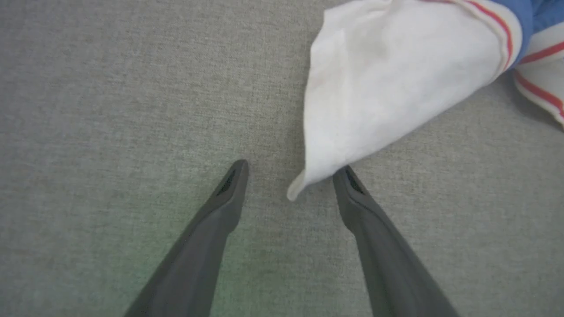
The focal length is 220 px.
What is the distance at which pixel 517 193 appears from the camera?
0.11 meters

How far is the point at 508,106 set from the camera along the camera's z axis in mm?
125

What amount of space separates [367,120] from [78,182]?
0.12m

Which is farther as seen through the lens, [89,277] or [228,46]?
[228,46]

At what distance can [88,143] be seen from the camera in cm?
9.0

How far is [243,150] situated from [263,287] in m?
0.06

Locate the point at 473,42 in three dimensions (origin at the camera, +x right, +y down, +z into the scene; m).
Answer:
(0.086, -0.048, 0.092)

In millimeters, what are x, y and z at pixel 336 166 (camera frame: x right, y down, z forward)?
(22, 6, 84)

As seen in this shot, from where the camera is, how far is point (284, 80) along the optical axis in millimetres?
108

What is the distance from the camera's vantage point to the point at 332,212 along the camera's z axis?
0.320 feet

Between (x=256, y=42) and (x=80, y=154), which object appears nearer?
(x=80, y=154)

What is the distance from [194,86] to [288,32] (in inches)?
2.31

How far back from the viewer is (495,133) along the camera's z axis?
0.12 meters

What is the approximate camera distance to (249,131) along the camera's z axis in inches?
3.94

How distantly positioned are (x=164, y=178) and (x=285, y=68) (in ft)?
0.26

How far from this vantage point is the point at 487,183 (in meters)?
0.11

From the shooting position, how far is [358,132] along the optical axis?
0.08 m

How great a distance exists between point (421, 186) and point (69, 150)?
164 mm

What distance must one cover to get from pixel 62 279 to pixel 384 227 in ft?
0.40

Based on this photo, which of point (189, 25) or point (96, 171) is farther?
point (189, 25)

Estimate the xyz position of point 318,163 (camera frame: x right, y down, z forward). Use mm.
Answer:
(14, 5, 81)
